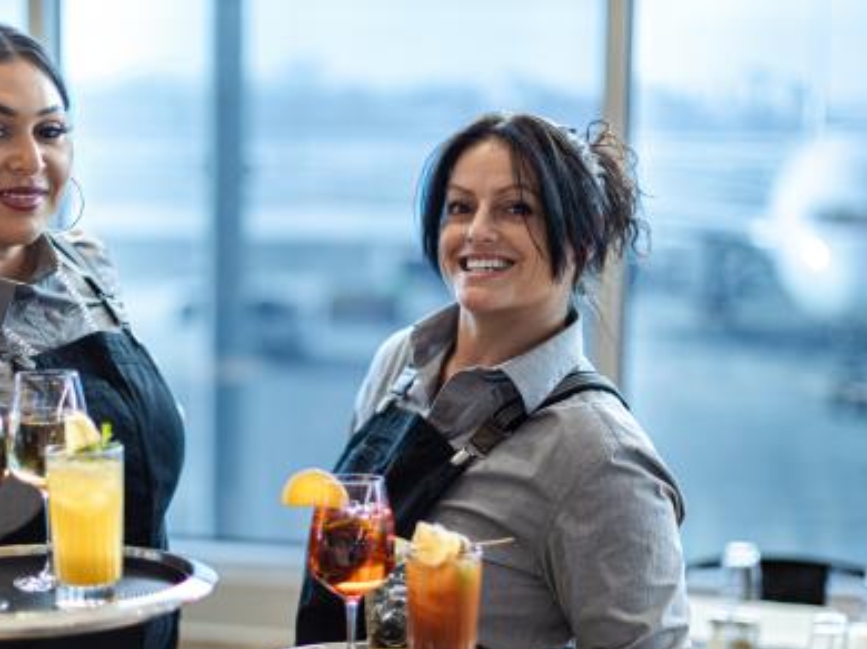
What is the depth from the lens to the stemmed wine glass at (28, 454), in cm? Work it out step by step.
Opposite edges: (54, 368), (19, 589)
Real size across the view ≈ 24.2 cm
Size in pixels = √((54 - 19)² + (589 - 368)²) = 224 px
Focal length ≈ 1670 px
Distance = focal length · real size / size in pixels = 1670 · 24.2 / 224 = 180.4 cm
